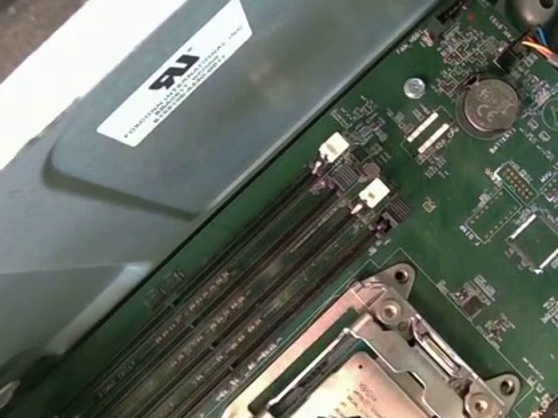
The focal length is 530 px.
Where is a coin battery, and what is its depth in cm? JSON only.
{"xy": [489, 106], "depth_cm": 18.9}
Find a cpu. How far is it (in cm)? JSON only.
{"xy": [385, 406], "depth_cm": 18.2}
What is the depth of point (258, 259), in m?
0.190
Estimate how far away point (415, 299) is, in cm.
19.2
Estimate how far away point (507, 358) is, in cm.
19.1
